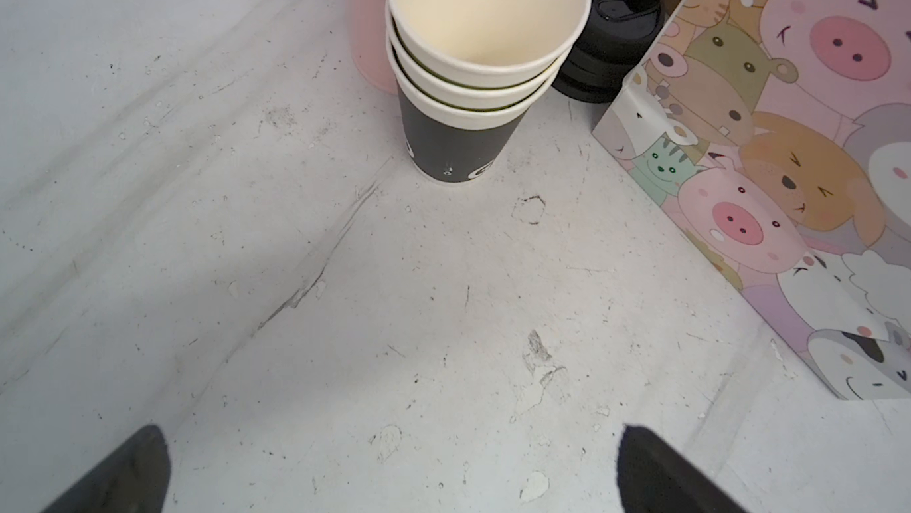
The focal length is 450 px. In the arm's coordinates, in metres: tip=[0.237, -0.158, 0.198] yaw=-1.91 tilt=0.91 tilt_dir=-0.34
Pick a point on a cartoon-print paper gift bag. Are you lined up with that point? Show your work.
Cartoon-print paper gift bag: at (849, 95)
Where the gripper would land, going straight down: (399, 433)
Gap right in the image: about 0.184 m
Gap up in the image: about 0.119 m
Image right, in the arm's axes = (cos(yaw), sin(yaw)) = (cos(-1.91), sin(-1.91)) = (-0.333, -0.943)
Image up, in the arm's axes = (-sin(yaw), cos(yaw)) = (0.943, -0.333)
Move = gap right * image right + gap up * image up = 0.184 * (-0.333, -0.943) + 0.119 * (0.943, -0.333) = (0.051, -0.213) m
Goal = tip + move = (0.237, -0.158) + (0.051, -0.213) = (0.288, -0.371) m
Length of the move = sqrt(0.051^2 + (-0.213)^2) = 0.219 m
Lined up (within 0.02 m)? 0.219 >= 0.02, so no
